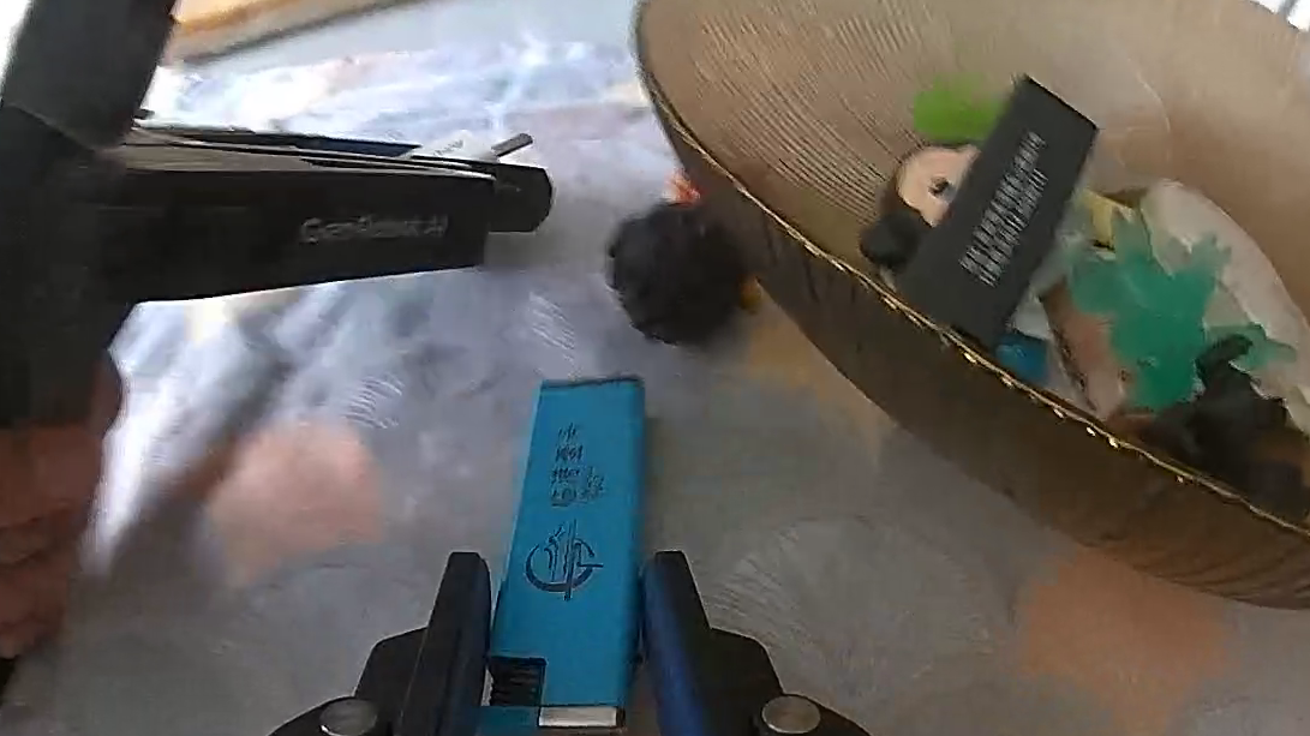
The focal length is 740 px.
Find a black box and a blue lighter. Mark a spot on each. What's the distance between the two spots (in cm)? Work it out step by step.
Black box: at (999, 211), depth ≈ 12.7 cm
Blue lighter: at (580, 496), depth ≈ 13.4 cm
Offset across the image ≈ 10.1 cm
Depth offset = 13.4 - 12.7 = 0.7 cm
Distance = √(offset across the image² + depth offset²) = √(10.1² + 0.7²) = 10.1 cm
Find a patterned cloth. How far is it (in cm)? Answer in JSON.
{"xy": [849, 556], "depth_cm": 13.3}
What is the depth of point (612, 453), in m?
0.14
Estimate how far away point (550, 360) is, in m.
0.18
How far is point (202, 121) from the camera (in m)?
0.33
